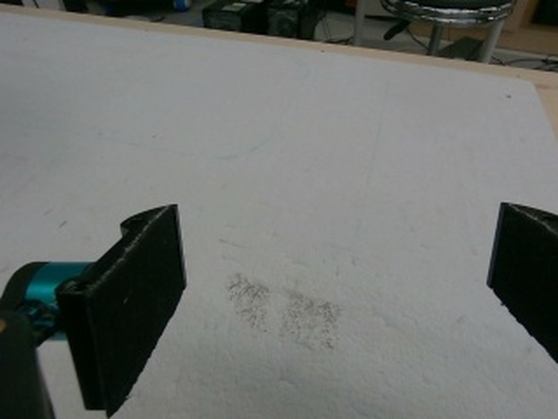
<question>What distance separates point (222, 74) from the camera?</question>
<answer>33.6 cm</answer>
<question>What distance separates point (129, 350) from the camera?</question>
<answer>7.3 cm</answer>
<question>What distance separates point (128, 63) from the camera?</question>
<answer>35.3 cm</answer>
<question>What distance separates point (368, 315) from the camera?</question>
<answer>15.8 cm</answer>
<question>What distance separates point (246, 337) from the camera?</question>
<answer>15.2 cm</answer>
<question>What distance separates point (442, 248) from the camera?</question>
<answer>18.4 cm</answer>
